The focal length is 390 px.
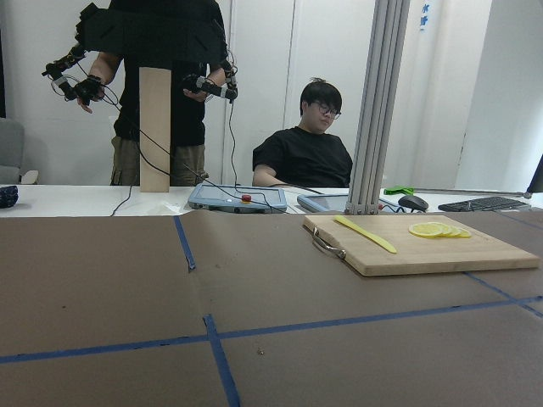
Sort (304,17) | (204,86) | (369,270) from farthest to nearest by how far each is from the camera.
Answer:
(304,17)
(204,86)
(369,270)

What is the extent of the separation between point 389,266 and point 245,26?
2328mm

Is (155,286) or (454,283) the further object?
(454,283)

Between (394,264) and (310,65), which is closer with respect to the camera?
(394,264)

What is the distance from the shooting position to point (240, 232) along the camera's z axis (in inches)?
27.26

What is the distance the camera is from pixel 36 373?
318mm

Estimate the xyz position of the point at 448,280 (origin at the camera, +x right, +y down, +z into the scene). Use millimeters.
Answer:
(255, 108, 570)

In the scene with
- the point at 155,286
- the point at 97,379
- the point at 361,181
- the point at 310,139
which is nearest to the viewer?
the point at 97,379

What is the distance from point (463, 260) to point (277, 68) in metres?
2.304

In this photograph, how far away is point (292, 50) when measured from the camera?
2.651m

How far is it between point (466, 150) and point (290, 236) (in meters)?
2.220

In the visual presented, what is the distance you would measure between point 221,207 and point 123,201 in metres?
0.298

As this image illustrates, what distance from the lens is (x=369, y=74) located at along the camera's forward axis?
2.537 feet

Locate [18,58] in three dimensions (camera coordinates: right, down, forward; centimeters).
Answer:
(-142.5, -82.6, 220.3)

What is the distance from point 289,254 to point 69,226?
36.5 cm

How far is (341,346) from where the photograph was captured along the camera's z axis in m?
0.391

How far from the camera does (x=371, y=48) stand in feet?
2.540

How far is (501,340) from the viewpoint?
42.5 centimetres

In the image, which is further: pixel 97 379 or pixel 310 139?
pixel 310 139

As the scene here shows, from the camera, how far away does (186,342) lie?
37.4cm

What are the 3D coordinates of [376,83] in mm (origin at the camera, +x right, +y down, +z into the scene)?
(205, -241, 777)

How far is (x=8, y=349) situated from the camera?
1.122ft

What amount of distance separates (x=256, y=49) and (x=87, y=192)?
1.712 m
